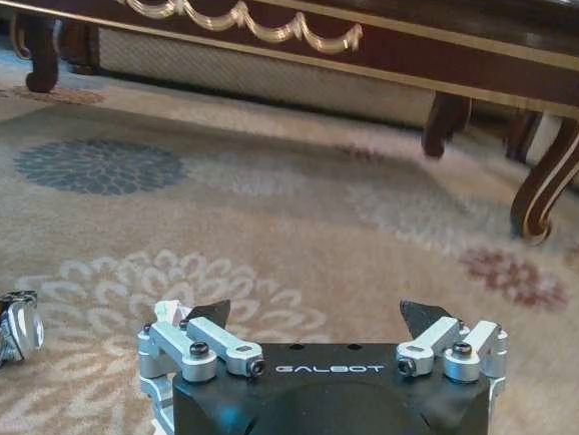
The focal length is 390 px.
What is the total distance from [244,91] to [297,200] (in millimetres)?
1192

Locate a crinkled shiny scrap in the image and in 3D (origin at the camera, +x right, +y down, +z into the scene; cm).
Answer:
(9, 327), at (-27.5, 10.8, 38.8)

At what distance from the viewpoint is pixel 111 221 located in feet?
2.324

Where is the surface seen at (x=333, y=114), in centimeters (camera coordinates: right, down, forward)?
(22.5, -53.0, 202.5)

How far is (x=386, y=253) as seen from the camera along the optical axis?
77.7 cm

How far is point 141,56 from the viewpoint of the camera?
73.32 inches

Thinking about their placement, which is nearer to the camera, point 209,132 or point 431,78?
point 431,78

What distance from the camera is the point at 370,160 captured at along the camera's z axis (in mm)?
1379

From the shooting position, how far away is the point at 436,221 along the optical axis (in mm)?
976

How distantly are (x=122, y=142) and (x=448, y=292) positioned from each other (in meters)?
0.920

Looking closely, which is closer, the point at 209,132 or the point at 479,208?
the point at 479,208

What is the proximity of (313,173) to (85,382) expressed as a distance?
842mm

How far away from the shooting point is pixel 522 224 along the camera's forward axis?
3.107ft

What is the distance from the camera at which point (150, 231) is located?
0.702 m

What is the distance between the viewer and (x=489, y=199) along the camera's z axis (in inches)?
47.75

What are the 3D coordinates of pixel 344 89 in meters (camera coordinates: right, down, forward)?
(0.270, -0.631, 1.935)

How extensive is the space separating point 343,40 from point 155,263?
534 millimetres

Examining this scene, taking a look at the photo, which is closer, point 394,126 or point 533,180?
point 533,180
